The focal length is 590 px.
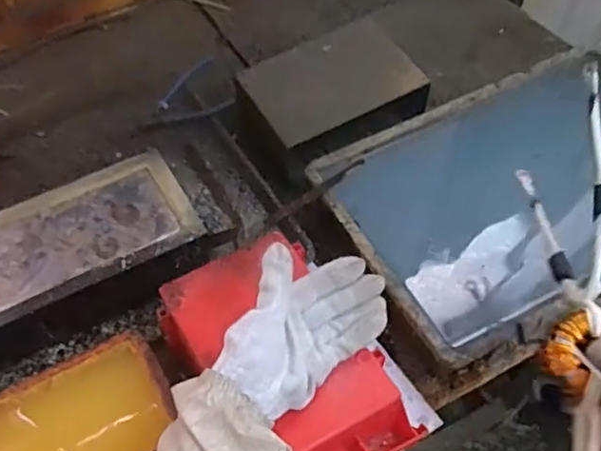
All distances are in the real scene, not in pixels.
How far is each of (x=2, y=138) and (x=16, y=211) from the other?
0.24 meters

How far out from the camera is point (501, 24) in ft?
3.22

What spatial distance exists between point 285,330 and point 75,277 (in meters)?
0.25

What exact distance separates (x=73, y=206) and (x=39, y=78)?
1.189 ft

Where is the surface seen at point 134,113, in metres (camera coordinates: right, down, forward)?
(-0.237, -0.150, 0.865)

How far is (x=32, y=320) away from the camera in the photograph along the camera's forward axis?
57.5 cm

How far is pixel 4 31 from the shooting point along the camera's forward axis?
96.3 centimetres

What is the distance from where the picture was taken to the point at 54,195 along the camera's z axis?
651 millimetres

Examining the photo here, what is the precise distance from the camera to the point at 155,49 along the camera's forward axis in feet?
3.10

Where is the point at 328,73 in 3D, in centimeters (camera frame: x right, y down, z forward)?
(3.2, -18.2, 79.4)

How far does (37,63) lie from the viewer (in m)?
0.94

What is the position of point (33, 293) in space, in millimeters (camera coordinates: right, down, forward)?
(-267, 70, 575)

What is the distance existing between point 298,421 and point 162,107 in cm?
53.0

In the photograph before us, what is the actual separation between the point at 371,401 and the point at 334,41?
1.698 ft

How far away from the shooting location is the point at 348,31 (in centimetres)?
84.4

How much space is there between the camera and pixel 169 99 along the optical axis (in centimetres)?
85.2

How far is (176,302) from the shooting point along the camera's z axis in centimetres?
53.6
